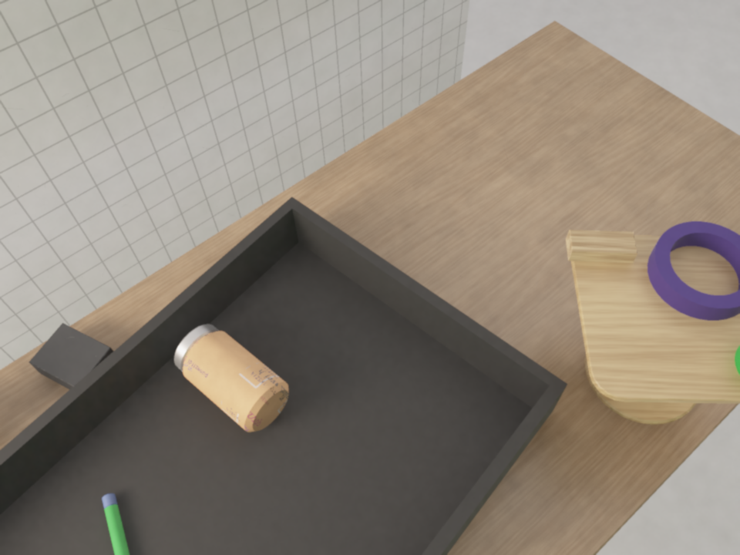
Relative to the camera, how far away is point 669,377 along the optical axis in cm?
63.6

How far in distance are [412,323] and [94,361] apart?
37.6 cm

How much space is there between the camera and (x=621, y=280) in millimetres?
695

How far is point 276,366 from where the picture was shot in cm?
80.3

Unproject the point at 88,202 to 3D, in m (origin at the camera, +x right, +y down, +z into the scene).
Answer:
(-0.419, -0.112, 1.003)

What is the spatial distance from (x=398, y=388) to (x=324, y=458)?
117mm

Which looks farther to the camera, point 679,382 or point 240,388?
point 240,388

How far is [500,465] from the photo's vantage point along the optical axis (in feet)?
2.166

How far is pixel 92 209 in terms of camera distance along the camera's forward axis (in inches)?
40.03

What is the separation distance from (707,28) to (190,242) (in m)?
2.175

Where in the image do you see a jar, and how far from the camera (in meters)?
(231,377), 0.725 meters

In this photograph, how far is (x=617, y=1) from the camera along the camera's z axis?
257.0cm

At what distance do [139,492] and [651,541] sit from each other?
1241 millimetres

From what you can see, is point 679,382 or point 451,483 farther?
point 451,483

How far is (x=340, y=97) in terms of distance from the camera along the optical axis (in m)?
1.231

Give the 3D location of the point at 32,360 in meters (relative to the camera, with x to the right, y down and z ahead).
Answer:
(-0.391, 0.096, 0.781)

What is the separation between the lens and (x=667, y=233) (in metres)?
0.697
